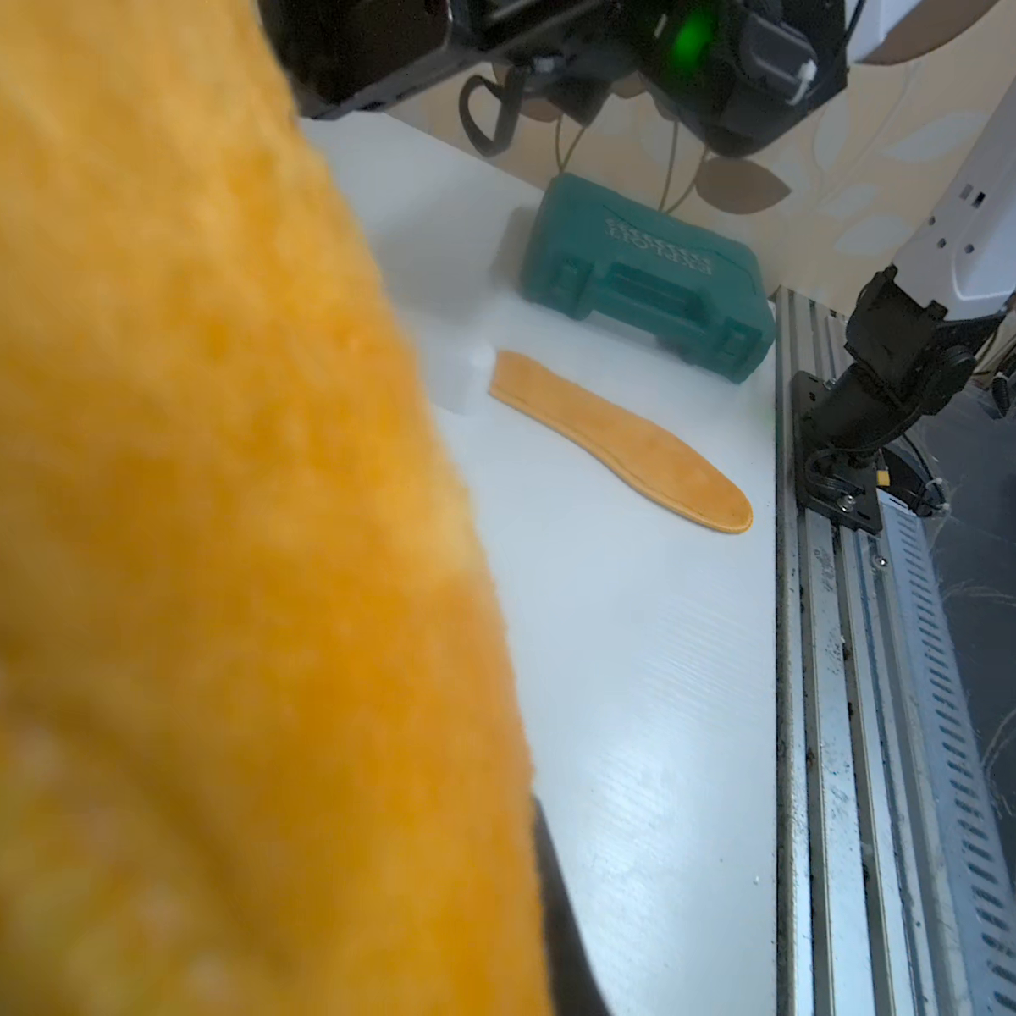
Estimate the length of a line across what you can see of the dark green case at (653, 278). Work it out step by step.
Physical size ≈ 23.7 cm
Edge pixels: (533, 230), (775, 327)
Apparent size = √((775 - 533)² + (327 - 230)²) = 261 px
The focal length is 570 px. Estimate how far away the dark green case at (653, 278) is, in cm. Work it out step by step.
Distance = focal length × physical size / apparent size = 570 × 23.7 / 261 = 51.8 cm
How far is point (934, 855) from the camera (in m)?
0.299
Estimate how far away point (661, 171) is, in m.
0.717
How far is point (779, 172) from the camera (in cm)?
67.5
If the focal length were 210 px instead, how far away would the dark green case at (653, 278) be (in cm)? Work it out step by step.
Distance = focal length × physical size / apparent size = 210 × 23.7 / 261 = 19.1 cm
